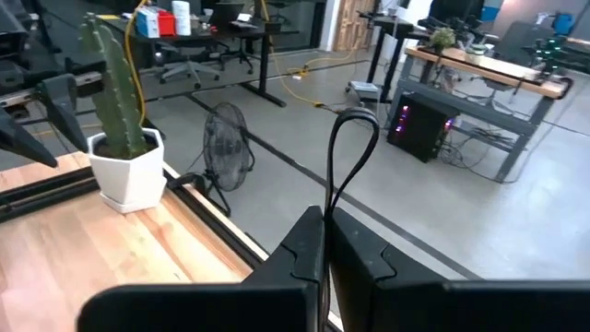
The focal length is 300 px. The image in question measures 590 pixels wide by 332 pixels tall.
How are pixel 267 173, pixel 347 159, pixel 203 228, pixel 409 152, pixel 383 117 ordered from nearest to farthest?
pixel 203 228, pixel 267 173, pixel 347 159, pixel 409 152, pixel 383 117

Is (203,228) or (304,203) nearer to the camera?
(203,228)

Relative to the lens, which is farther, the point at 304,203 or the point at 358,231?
the point at 304,203

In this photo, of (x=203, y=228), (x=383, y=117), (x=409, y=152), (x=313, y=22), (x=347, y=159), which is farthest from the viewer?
(x=313, y=22)

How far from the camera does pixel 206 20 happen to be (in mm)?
2512

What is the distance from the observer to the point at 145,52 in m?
3.166

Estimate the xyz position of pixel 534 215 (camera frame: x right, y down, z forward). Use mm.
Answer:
(1817, 388, 2295)

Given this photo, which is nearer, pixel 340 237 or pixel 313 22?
pixel 340 237

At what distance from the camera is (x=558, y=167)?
3006mm

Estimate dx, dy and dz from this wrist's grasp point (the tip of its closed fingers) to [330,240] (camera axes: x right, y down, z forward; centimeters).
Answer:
(-0.2, 0.4, -1.9)

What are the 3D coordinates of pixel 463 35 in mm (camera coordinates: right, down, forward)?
(1514, -1213, 2755)

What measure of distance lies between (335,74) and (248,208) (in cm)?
325.1

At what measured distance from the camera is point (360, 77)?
15.083 ft

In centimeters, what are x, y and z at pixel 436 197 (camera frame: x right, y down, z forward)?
(105.5, 25.1, 231.1)

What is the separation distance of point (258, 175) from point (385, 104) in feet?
6.725

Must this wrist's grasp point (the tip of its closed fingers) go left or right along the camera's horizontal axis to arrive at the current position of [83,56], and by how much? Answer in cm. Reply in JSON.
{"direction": "left", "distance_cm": 25.1}

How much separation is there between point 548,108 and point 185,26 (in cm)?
284.3

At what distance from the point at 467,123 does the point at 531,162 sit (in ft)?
2.877

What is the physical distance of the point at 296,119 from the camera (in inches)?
122.33

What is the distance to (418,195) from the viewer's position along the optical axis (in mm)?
2312

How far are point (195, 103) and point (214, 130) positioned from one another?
1.503m

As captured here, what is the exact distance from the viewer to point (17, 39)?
0.263 meters

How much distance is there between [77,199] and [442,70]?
3.189 meters

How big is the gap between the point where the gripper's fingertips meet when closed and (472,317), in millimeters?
74

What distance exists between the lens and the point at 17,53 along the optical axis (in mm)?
281

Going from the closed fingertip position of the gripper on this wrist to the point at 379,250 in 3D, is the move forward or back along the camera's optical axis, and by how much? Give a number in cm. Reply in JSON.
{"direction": "back", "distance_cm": 3.9}

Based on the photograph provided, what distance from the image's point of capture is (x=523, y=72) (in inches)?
93.31
